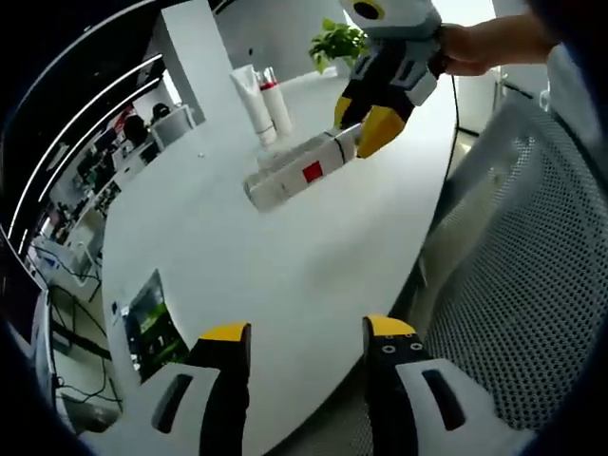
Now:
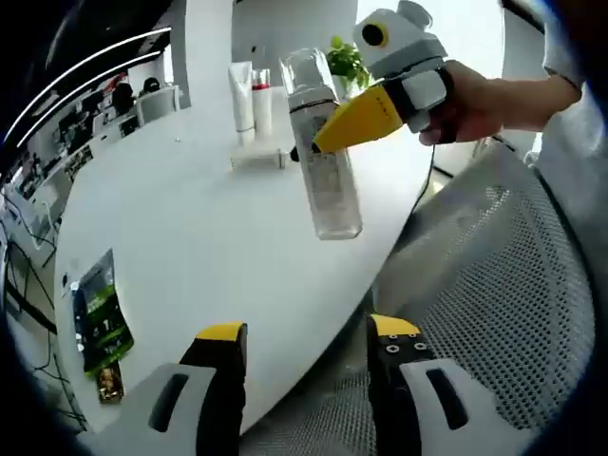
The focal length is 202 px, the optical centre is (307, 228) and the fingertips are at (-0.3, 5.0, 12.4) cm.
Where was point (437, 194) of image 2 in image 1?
[466, 155]
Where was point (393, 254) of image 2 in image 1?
[434, 225]
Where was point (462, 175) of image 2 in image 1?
[487, 132]
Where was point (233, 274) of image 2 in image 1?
[279, 273]
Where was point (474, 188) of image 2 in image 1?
[501, 142]
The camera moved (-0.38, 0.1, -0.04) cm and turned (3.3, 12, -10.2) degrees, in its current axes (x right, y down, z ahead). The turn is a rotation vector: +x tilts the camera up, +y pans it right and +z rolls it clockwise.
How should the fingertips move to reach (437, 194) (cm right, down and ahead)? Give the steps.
In image 1: (466, 155)
Lens distortion: too large to triangulate
Depth ~ 23.7 cm
Right of the camera ~ 18.1 cm
Down from the camera ~ -4.7 cm
Offset = (right, down, depth) - fingertips = (18.1, -4.7, 23.7) - (-0.3, 5.0, 12.4) = (18.4, -9.7, 11.3) cm
Between the fingers? no
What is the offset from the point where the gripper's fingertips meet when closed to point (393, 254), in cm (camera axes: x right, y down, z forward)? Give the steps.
In image 1: (434, 225)
Lens distortion: too large to triangulate
Depth ~ 22.8 cm
Right of the camera ~ 10.4 cm
Down from the camera ~ 3.2 cm
Offset = (right, down, depth) - fingertips = (10.4, 3.2, 22.8) - (-0.3, 5.0, 12.4) = (10.7, -1.8, 10.4) cm
Between the fingers? no
